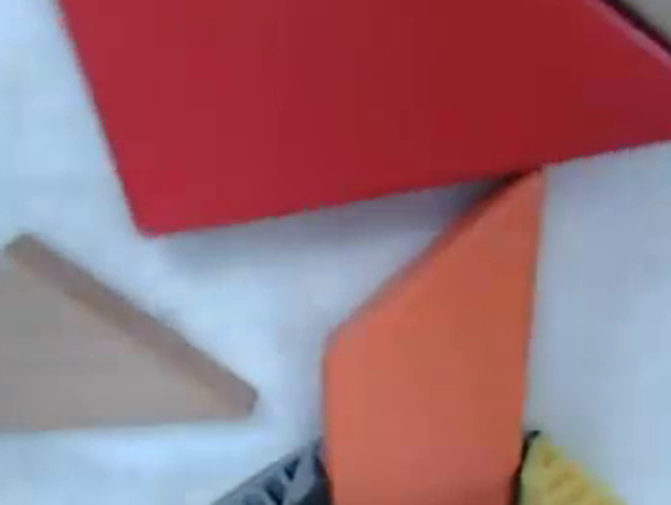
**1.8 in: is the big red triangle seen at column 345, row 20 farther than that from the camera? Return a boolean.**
true

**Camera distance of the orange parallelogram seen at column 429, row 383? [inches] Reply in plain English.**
The estimated depth of the orange parallelogram seen at column 429, row 383 from the camera is 4.1 in.

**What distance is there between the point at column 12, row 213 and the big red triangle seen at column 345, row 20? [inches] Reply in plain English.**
The distance of the point at column 12, row 213 from the big red triangle seen at column 345, row 20 is about 1.9 in.

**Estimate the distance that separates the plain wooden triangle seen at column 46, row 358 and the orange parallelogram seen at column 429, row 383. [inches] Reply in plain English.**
The distance of the plain wooden triangle seen at column 46, row 358 from the orange parallelogram seen at column 429, row 383 is about 1.9 in.

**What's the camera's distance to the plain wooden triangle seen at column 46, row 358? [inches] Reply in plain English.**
The depth of the plain wooden triangle seen at column 46, row 358 is 4.3 in.

